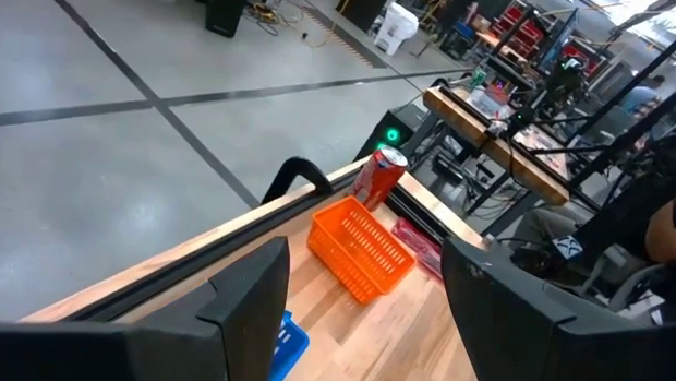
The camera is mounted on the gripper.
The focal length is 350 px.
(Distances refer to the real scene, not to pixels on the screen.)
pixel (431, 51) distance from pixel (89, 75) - 5.43 meters
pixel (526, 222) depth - 1.80 meters
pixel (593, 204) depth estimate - 1.56 meters
